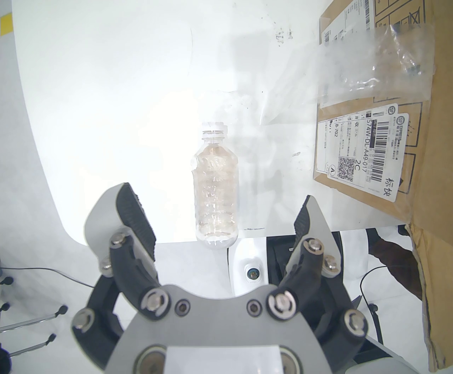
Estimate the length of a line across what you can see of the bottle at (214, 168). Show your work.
Real size ≈ 18.1 cm
Edges: (213, 122), (217, 248)
Size in the image = sqrt((217 - 213)^2 + (248 - 122)^2) = 126 px
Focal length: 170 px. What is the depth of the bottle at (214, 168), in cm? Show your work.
Distance from the camera = focal length * real size / size in the image = 170 * 18.1 / 126 = 24.4 cm
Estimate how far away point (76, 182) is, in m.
0.283
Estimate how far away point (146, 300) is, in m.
0.061
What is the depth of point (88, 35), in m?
0.218
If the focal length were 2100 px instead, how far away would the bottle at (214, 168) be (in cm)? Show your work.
Distance from the camera = focal length * real size / size in the image = 2100 * 18.1 / 126 = 301.7 cm
